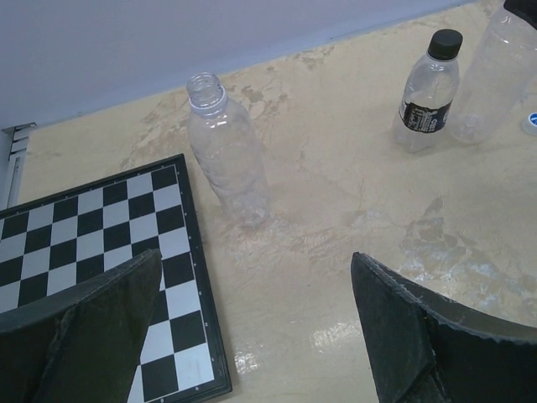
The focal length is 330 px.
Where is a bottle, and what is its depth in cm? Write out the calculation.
Pixel: (433, 80)
Endpoints: (409, 151), (451, 29)
Size in the image = √((451 - 409)² + (151 - 29)²) = 129 px
True size ≈ 15.3 cm
Depth = focal length × true size / size in the image = 330 × 15.3 / 129 = 39.1 cm
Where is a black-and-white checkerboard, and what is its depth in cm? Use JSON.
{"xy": [64, 238], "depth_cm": 42.3}
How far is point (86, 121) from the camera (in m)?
0.571
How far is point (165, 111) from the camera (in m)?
0.559
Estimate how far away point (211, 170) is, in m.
0.314
